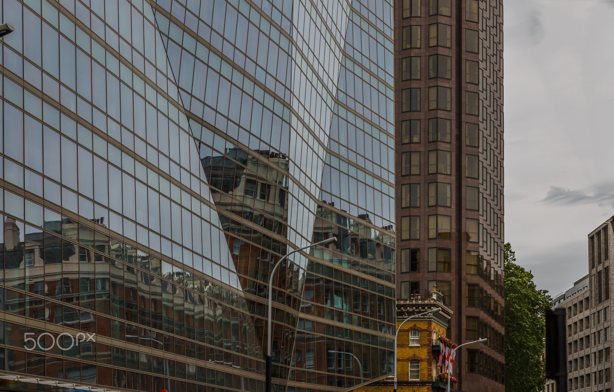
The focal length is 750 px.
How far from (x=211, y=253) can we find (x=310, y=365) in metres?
15.8

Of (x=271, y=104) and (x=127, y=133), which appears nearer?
(x=127, y=133)

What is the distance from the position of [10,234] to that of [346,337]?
1408 inches

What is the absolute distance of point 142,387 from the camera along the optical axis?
31391mm

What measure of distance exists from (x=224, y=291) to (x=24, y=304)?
651 inches

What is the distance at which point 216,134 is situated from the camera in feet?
130

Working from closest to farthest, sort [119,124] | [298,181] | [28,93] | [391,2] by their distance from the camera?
[28,93], [119,124], [298,181], [391,2]

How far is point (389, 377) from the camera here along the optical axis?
73.3m

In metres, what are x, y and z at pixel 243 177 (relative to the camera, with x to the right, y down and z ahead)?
(-3.56, -1.03, 42.06)

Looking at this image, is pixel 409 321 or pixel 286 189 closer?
pixel 286 189

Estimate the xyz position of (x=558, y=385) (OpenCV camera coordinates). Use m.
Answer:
(2.33, 1.75, 6.91)

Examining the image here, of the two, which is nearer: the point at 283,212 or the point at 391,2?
the point at 283,212

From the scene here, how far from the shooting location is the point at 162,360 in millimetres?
33250

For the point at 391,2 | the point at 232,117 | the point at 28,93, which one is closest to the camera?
the point at 28,93

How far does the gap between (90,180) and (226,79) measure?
13.9 m

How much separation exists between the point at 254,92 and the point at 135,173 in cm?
1291

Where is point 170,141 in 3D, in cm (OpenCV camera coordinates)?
(-652, -259, 3562)

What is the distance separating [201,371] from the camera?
36.6 metres

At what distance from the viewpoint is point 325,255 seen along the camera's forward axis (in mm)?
54125

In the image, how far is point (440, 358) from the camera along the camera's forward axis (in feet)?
250

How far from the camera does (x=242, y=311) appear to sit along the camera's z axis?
41625mm

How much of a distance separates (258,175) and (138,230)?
12.6m

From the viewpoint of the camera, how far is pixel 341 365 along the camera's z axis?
54.8 metres
